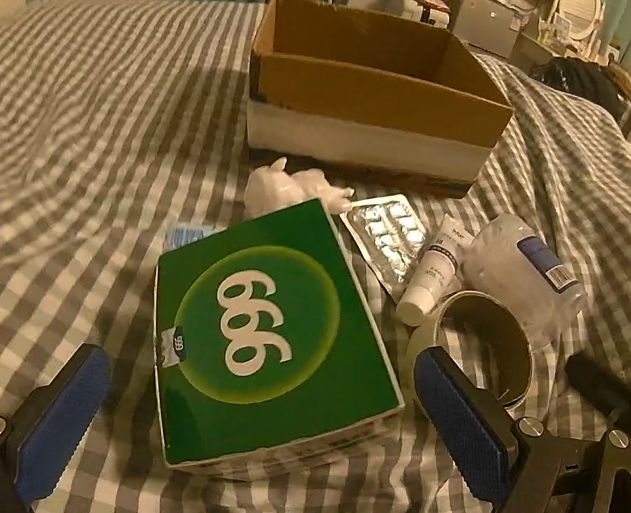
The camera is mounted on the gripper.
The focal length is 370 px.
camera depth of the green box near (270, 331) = 11.5 cm
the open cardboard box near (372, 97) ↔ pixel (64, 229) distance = 22.9 cm
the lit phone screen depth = not in this picture
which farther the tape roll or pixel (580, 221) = pixel (580, 221)
